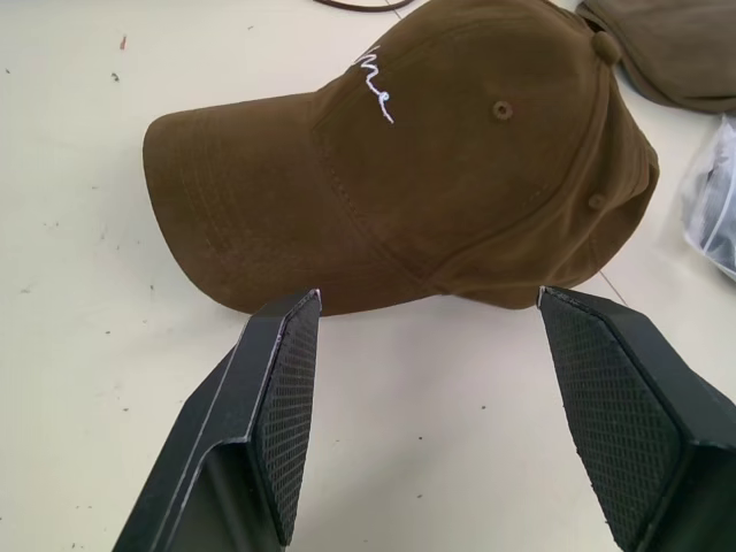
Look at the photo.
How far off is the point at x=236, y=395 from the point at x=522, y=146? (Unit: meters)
Around 0.15 m.
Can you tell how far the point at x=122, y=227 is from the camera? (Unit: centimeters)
20 cm, roughly.
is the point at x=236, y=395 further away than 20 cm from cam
No.
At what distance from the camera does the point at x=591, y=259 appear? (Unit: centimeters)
Looks like 21 cm.
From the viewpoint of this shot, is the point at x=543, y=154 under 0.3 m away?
Yes.
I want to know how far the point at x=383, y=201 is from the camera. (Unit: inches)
I'd say 7 in.
